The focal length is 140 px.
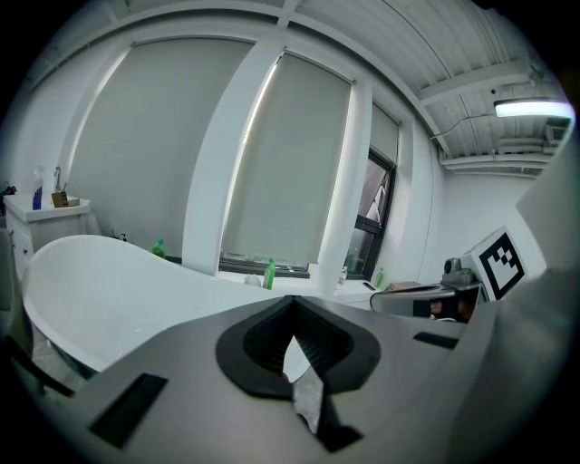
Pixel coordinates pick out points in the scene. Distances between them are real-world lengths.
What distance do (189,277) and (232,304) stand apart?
27.2cm

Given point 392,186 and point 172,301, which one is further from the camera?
point 392,186

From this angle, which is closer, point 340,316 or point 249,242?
point 340,316

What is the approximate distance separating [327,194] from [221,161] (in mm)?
760

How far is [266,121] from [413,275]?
2177 millimetres

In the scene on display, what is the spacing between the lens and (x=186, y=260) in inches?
25.37

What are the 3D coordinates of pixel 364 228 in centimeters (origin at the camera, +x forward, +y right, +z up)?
(132.6, 77.4, 1.8)

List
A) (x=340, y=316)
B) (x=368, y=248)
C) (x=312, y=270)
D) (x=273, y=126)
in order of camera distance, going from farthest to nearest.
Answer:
(x=368, y=248)
(x=312, y=270)
(x=273, y=126)
(x=340, y=316)

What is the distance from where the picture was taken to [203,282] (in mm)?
627

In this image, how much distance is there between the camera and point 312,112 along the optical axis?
34.41 inches

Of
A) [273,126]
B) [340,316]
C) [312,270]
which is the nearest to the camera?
[340,316]

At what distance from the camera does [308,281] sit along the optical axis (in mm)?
1137

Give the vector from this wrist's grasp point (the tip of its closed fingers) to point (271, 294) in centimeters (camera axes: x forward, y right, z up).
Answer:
(60.4, -11.5, -30.6)

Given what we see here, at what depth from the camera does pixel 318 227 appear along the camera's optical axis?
3.404ft

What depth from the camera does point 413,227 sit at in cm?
118.2

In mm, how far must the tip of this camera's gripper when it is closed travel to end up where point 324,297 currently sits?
982

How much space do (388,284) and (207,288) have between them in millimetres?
1586

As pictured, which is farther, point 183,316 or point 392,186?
point 392,186

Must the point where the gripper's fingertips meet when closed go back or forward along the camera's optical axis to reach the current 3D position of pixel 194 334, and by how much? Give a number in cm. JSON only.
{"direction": "back", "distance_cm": 6.1}

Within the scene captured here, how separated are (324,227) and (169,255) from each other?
1156mm

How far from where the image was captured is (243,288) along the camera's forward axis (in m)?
0.682

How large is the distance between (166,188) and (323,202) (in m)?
1.095

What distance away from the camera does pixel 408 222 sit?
3.776 ft

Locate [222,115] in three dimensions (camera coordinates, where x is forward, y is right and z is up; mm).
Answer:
(574, -376, 635)

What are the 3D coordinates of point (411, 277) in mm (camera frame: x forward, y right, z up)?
(1289, 1472, -575)

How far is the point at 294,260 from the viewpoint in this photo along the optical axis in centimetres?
102.2

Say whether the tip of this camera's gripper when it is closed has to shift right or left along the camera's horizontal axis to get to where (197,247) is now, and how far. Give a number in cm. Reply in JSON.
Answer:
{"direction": "left", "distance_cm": 51.7}
